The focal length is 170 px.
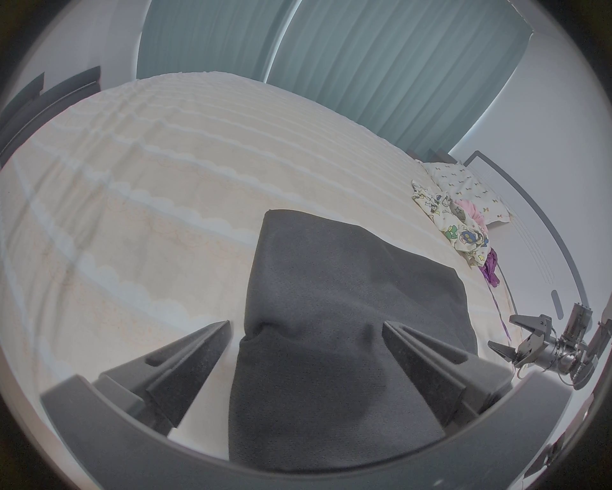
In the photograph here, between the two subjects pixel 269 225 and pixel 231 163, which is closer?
pixel 269 225

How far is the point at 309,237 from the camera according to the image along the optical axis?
0.133 meters

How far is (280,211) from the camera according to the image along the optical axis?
14.4 cm

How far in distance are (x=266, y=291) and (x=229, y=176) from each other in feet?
0.464

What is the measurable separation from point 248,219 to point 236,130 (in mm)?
204

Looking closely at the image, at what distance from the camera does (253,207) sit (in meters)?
0.157

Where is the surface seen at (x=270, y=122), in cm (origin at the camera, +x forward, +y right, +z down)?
(31.5, -7.8, -27.6)

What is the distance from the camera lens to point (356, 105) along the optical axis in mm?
1076

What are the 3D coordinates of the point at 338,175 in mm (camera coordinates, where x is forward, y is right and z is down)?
(273, 58, -121)

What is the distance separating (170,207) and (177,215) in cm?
1.3

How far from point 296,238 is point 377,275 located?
3.31 inches

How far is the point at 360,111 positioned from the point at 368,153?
3.431ft

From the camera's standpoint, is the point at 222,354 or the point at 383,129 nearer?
the point at 222,354

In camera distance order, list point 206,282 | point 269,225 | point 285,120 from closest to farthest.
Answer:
point 206,282 → point 269,225 → point 285,120

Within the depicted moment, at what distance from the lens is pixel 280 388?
0.070 meters

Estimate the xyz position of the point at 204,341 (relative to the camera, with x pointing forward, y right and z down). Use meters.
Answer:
(0.064, -0.047, 0.045)

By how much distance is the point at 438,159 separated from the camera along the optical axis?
1186 mm

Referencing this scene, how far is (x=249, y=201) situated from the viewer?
0.521 ft

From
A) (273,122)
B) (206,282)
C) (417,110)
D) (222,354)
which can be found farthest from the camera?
(417,110)

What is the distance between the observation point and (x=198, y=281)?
100 millimetres

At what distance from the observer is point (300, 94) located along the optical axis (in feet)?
3.494

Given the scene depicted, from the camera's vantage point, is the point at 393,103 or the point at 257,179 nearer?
the point at 257,179

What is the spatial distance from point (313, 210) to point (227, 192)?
0.097 m
